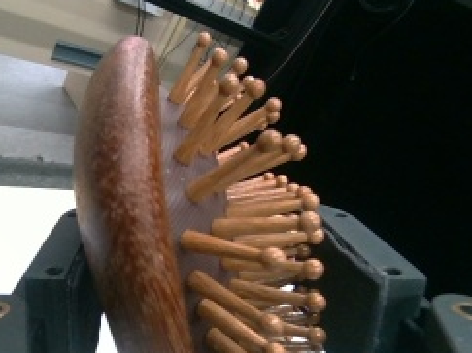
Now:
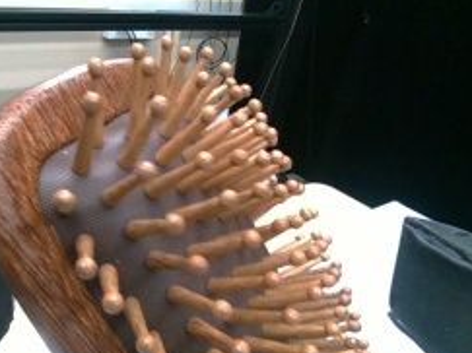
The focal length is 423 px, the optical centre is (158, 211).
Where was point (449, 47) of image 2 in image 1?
[410, 128]
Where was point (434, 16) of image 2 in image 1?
[407, 96]
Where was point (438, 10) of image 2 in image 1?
[412, 92]
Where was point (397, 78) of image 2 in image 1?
[359, 138]
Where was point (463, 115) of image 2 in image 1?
[400, 190]
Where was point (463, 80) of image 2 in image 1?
[410, 160]
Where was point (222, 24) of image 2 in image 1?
[229, 29]
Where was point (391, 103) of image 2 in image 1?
[346, 158]
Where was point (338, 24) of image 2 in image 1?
[328, 71]
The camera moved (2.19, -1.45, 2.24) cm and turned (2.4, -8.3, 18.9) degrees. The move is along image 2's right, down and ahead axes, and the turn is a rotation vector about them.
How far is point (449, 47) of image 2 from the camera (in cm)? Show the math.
Same point in image 1: (410, 128)
Lens distortion: small
With the camera's turn undone = (410, 128) rotated by (-2.4, 8.3, -18.9) degrees = (453, 45)
Shift in x = 453 - 449 = 4 px, too small to triangulate
Depth ~ 107.0 cm
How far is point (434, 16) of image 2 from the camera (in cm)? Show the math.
Same point in image 1: (407, 96)
Lens distortion: small
With the camera's turn undone = (407, 96) rotated by (-2.4, 8.3, -18.9) degrees = (438, 14)
Shift in x = 438 - 434 = 4 px, too small to triangulate
Depth ~ 107.9 cm
